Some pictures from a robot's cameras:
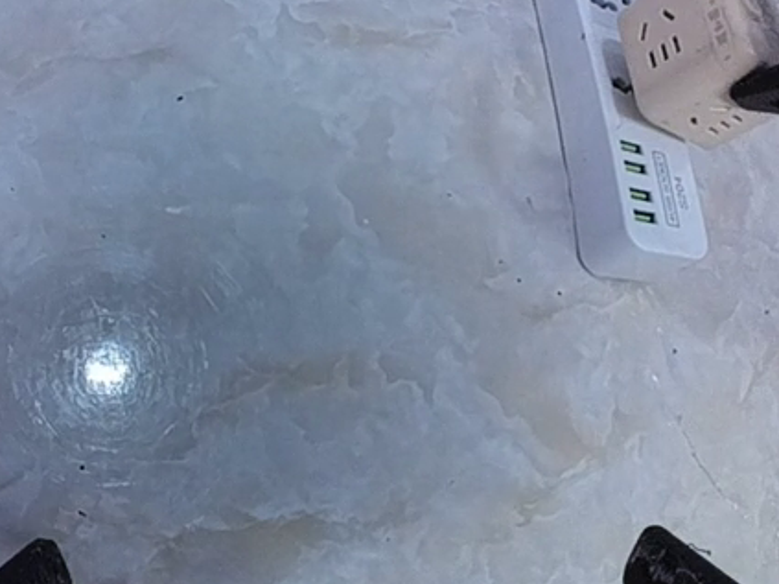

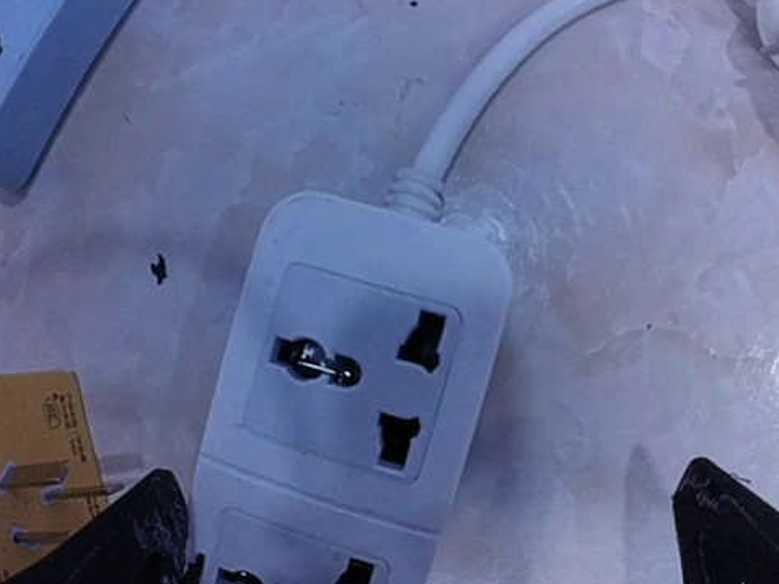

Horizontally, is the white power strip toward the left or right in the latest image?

Left

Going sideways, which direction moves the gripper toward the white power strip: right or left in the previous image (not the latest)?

Right

